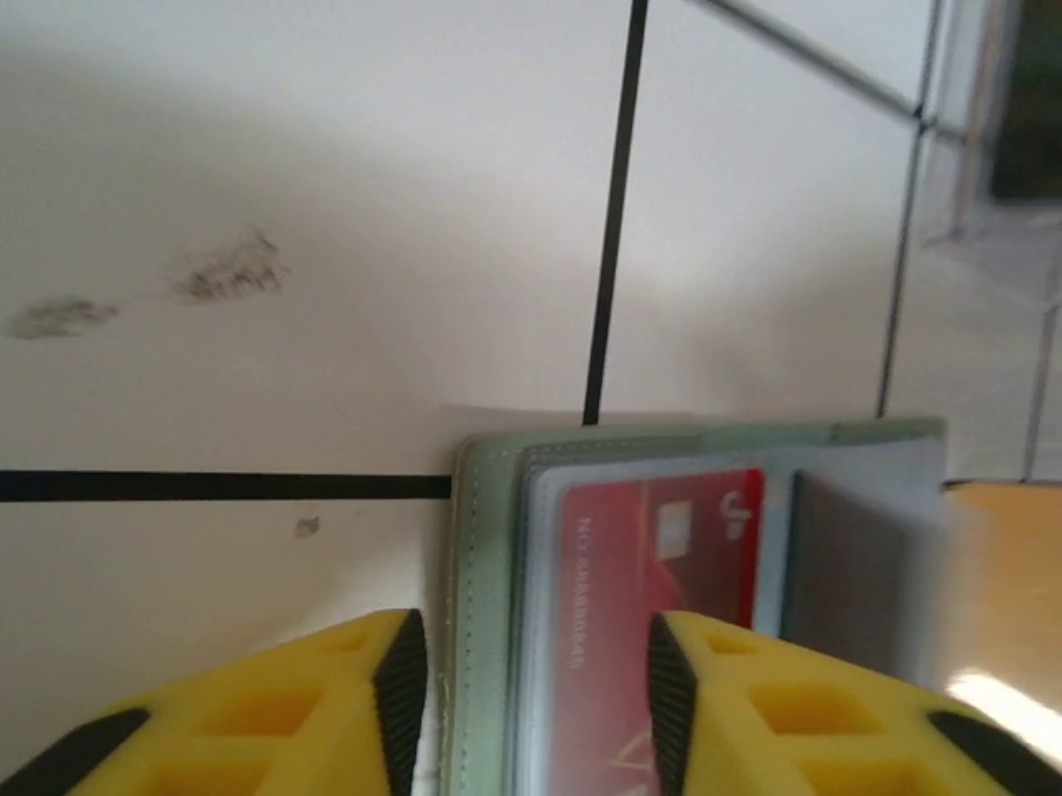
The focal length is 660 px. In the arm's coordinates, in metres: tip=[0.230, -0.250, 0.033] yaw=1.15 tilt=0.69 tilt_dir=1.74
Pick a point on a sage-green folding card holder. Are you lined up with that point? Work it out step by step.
Sage-green folding card holder: pixel (492, 463)
Going straight down, the gripper lands at: (480, 602)
Gap right in the picture ≈ 0.003 m
Gap up in the picture ≈ 0.022 m
Picture right, in the arm's axes = (cos(yaw), sin(yaw)) = (cos(1.15), sin(1.15)) = (0.408, 0.913)
Picture up, in the arm's axes = (-sin(yaw), cos(yaw)) = (-0.913, 0.408)
Move = gap right × picture right + gap up × picture up = 0.003 × (0.408, 0.913) + 0.022 × (-0.913, 0.408) = (-0.019, 0.012) m
New position = tip + move = (0.230, -0.250) + (-0.019, 0.012) = (0.211, -0.238) m
Length of the move = √((-0.019)² + 0.012²) = 0.022 m
Lined up (within 0.02 m)? 0.022 ≥ 0.02, so no
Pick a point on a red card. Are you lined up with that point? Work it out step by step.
Red card: pixel (651, 546)
Going straight down, the gripper lands at: (480, 602)
Gap right in the picture ≈ 0.034 m
Gap up in the picture ≈ 0.004 m
Picture right, in the arm's axes = (cos(yaw), sin(yaw)) = (cos(1.15), sin(1.15)) = (0.408, 0.913)
Picture up, in the arm's axes = (-sin(yaw), cos(yaw)) = (-0.913, 0.408)
Move = gap right × picture right + gap up × picture up = 0.034 × (0.408, 0.913) + 0.004 × (-0.913, 0.408) = (0.010, 0.033) m
New position = tip + move = (0.230, -0.250) + (0.010, 0.033) = (0.240, -0.217) m
Length of the move = √(0.010² + 0.033²) = 0.034 m
Lined up (within 0.02 m)? 0.034 ≥ 0.02, so no
